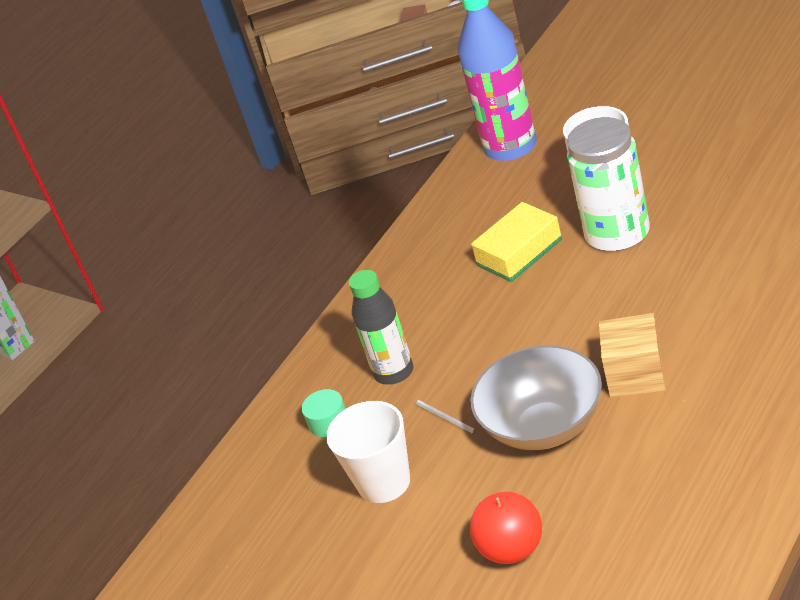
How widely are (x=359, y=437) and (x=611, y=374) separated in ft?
0.862

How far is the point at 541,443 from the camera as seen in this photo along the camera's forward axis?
156.5 centimetres

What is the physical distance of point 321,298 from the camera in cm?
320.4

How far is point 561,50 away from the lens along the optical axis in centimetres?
214.8

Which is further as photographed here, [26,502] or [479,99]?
[26,502]

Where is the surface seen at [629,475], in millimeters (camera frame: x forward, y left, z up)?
(1559, -223, -171)

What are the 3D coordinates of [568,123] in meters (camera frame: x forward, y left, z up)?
(1.850, -0.194, 0.204)

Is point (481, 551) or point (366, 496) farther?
point (366, 496)

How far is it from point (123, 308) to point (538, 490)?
1909 mm

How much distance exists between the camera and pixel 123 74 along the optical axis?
406.9 cm

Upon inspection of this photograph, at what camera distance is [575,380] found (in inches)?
64.77

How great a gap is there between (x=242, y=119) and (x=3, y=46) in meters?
0.939

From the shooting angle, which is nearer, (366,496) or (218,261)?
(366,496)

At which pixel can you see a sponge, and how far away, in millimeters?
(516, 241), 1812 millimeters

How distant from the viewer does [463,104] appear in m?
3.328

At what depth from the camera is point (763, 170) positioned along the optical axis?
73.14 inches

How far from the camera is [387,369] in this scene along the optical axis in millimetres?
1722

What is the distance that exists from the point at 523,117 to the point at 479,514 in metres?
0.640
